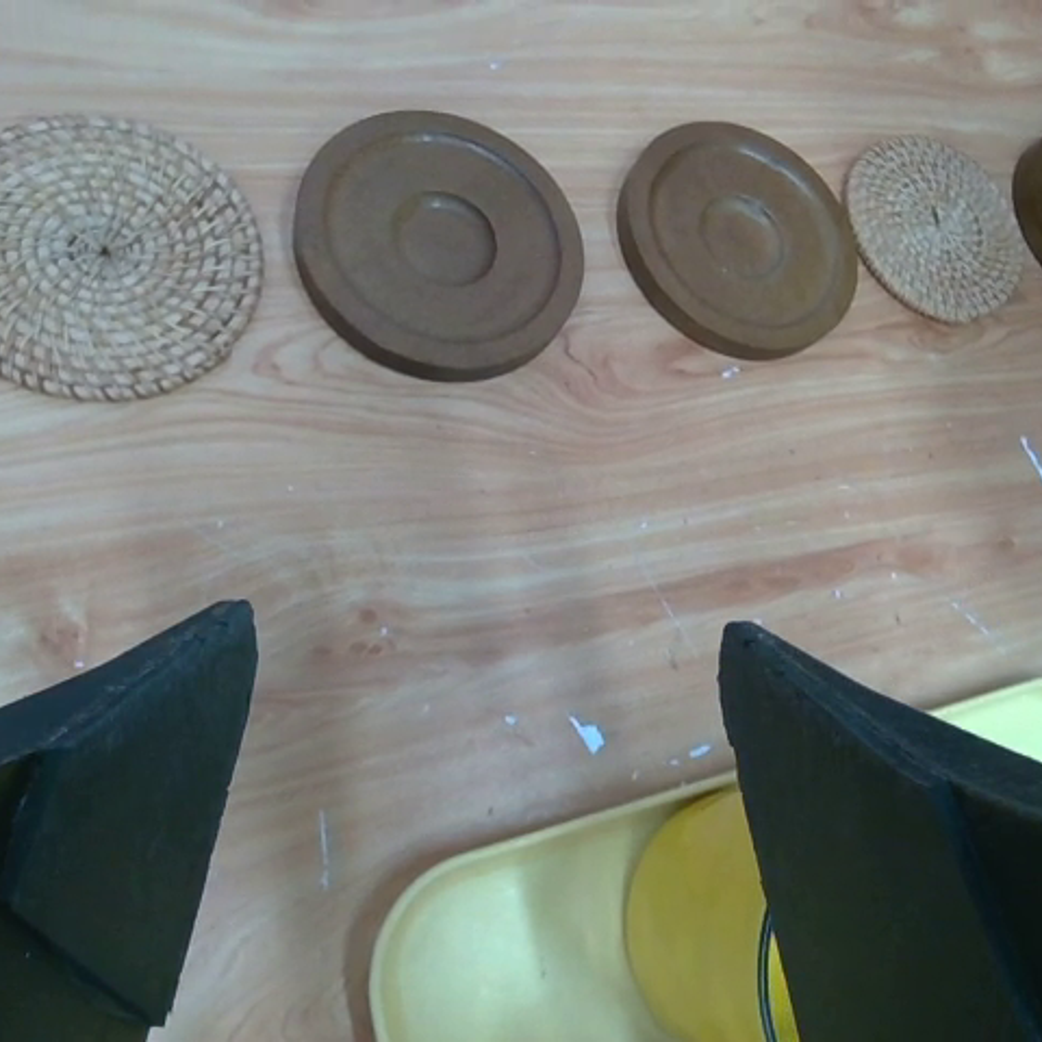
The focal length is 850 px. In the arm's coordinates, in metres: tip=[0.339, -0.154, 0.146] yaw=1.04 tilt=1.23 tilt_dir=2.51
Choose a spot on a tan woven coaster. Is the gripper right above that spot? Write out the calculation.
Tan woven coaster: at (87, 255)
Going straight down, the gripper lands at: (378, 721)
Offset right in the picture ≈ -0.110 m
Offset up in the picture ≈ 0.145 m
Picture right, in the arm's axes = (cos(yaw), sin(yaw)) = (cos(1.04), sin(1.04)) = (0.506, 0.862)
Picture up, in the arm's axes = (-sin(yaw), cos(yaw)) = (-0.862, 0.506)
Move = offset right × picture right + offset up × picture up = -0.110 × (0.506, 0.862) + 0.145 × (-0.862, 0.506) = (-0.181, -0.021) m
Target = tip + move = (0.339, -0.154) + (-0.181, -0.021) = (0.158, -0.175) m
Distance to move = √((-0.181)² + (-0.021)²) = 0.182 m
Lined up (within 0.02 m)? 0.182 ≥ 0.02, so no
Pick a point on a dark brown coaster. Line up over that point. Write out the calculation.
Dark brown coaster: at (435, 233)
Going straight down, the gripper lands at: (378, 721)
Offset right in the picture ≈ 0.007 m
Offset up in the picture ≈ 0.178 m
Picture right, in the arm's axes = (cos(yaw), sin(yaw)) = (cos(1.04), sin(1.04)) = (0.506, 0.862)
Picture up, in the arm's axes = (-sin(yaw), cos(yaw)) = (-0.862, 0.506)
Move = offset right × picture right + offset up × picture up = 0.007 × (0.506, 0.862) + 0.178 × (-0.862, 0.506) = (-0.150, 0.096) m
Target = tip + move = (0.339, -0.154) + (-0.150, 0.096) = (0.189, -0.058) m
Distance to move = √((-0.150)² + 0.096²) = 0.178 m
Already lined up (within 0.02 m)? 0.178 ≥ 0.02, so no
